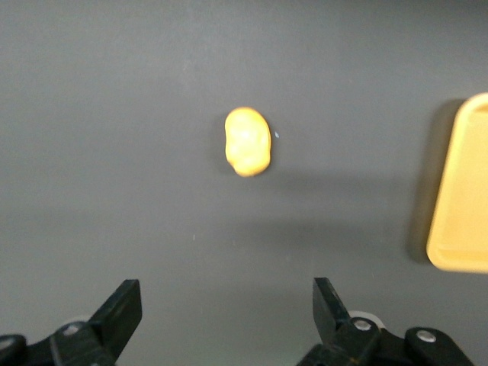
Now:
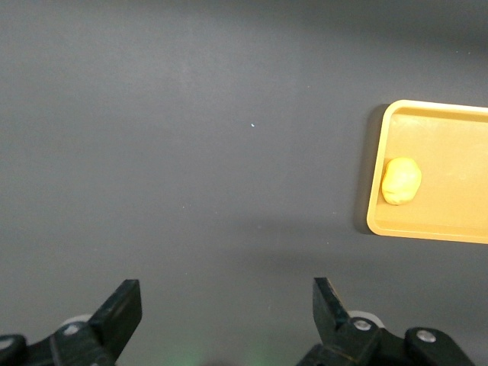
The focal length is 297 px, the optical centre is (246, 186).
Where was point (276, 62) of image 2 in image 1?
[306, 49]
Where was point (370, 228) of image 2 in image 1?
[430, 259]
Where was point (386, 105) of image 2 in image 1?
[460, 101]
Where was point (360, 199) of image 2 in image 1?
[417, 222]
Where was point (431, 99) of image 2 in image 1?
out of view
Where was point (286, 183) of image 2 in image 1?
[321, 205]
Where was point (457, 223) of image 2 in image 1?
out of view
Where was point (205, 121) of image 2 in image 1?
[215, 132]
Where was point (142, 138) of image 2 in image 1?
[139, 157]
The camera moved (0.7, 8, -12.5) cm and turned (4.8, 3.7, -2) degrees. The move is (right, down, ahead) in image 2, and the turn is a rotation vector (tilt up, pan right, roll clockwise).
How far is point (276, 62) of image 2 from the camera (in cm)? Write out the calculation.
In image 1: (306, 49)
Lens distortion: small
Corrected for the turn = (306, 49) rotated by (-4.8, -3.7, 2) degrees = (289, 81)
Shift in y = 81 - 62 = 19 px
Pixels from centre = 81 - 186 = -105 px
Depth = (focal length · move down - pixels from centre · move ahead) / shift = (297 · 8 - (-105) · (-12.5)) / 19 = (2376 - 1312.5) / 19 = 1063.5 / 19 = 56.0 cm
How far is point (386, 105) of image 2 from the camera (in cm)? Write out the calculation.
In image 1: (460, 101)
Lens distortion: small
Corrected for the turn = (460, 101) rotated by (-4.8, -3.7, 2) degrees = (431, 137)
Shift in x = 431 - 386 = 45 px
Pixels from centre = 431 - 246 = 185 px
Depth = (focal length · move right - pixels from centre · move ahead) / shift = (297 · 0.7 - 185 · (-12.5)) / 45 = (207.9 - (-2312.5)) / 45 = 2520.4 / 45 = 56.0 cm
